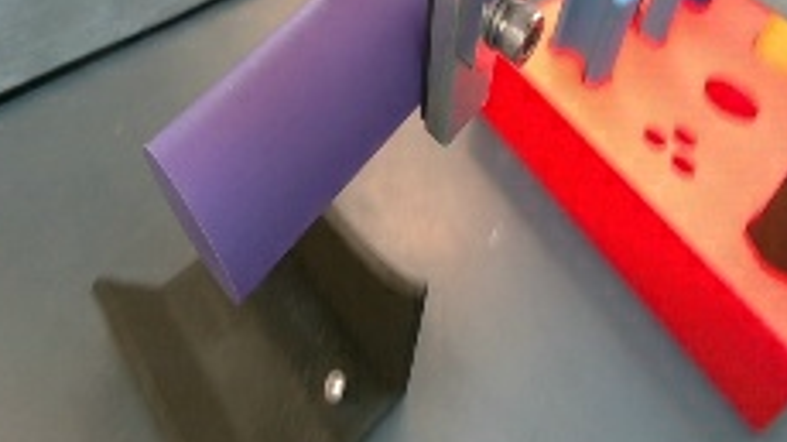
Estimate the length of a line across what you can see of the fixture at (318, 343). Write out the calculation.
True span ≈ 12.3 cm
Opposite edges: (154, 424), (425, 292)
Apparent span = √((425 - 154)² + (424 - 292)²) = 301 px
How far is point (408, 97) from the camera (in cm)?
14.4
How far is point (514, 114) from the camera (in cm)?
37.2
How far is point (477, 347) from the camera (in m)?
0.30
